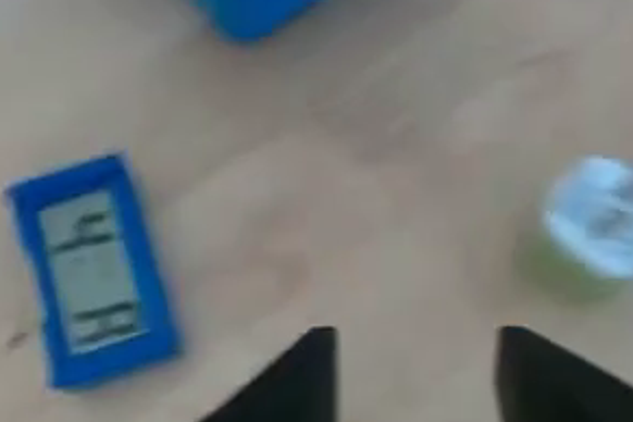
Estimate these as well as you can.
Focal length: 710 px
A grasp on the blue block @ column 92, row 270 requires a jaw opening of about 3.5 cm.
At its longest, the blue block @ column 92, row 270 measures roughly 6.5 cm.
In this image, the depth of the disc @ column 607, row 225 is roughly 18.4 cm.
